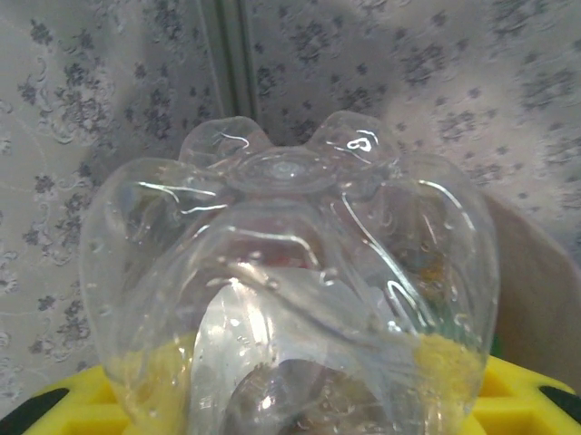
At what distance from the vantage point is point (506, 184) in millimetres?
442

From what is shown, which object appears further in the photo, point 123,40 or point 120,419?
point 123,40

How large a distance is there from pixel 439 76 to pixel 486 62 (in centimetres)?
4.2

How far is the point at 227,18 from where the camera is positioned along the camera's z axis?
1.132 ft

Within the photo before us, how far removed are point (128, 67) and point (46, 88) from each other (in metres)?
0.07

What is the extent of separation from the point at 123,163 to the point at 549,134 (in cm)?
41.4

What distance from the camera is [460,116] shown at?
383 millimetres

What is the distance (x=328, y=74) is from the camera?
39.1 cm

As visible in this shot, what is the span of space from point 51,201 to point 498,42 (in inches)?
14.74

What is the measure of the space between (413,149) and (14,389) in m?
0.44

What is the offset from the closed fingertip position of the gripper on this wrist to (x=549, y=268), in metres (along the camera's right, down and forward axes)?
(0.179, 0.001, 0.156)

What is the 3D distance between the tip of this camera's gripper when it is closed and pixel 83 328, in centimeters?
27.2

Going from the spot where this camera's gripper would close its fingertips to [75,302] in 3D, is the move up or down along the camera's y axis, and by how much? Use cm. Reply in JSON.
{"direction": "down", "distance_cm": 3.1}

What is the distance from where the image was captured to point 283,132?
491 mm

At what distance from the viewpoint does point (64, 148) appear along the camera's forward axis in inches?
8.84

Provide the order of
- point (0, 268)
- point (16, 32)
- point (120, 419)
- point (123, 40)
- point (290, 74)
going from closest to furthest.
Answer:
point (120, 419) < point (16, 32) < point (0, 268) < point (123, 40) < point (290, 74)

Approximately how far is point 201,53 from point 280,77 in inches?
3.92

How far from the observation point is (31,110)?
0.638 feet

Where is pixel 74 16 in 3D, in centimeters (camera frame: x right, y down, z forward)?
(-12.7, -11.7, 20.4)

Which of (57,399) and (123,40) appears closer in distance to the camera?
(57,399)

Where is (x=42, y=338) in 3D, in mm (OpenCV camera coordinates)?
(-180, 86, 250)

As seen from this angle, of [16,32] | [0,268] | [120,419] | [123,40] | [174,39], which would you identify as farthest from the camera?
[174,39]

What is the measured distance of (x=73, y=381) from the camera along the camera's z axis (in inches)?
2.57

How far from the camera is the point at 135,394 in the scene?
0.201 feet

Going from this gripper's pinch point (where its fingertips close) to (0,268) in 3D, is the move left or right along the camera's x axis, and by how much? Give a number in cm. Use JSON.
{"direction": "left", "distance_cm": 17.2}

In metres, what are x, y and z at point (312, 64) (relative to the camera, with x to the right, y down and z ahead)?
(0.019, -0.168, 0.388)

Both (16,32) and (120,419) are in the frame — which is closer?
(120,419)
